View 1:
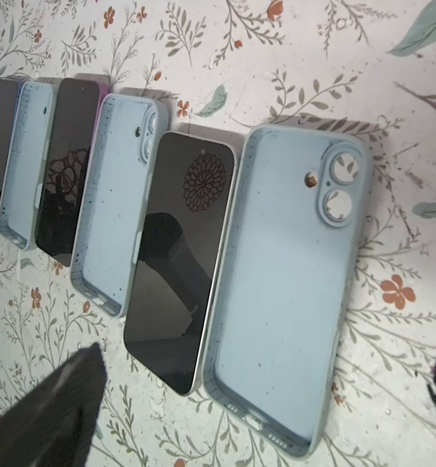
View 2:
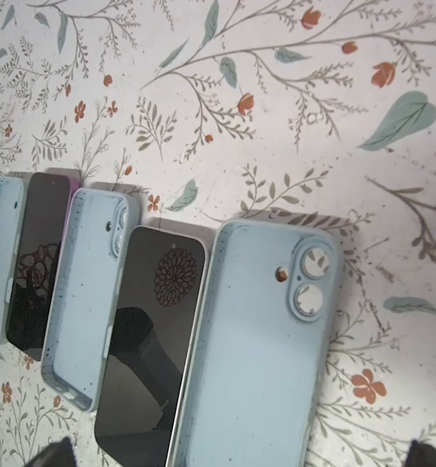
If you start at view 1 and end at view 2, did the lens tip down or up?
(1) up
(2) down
(1)

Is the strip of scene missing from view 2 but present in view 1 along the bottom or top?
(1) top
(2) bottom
(2)

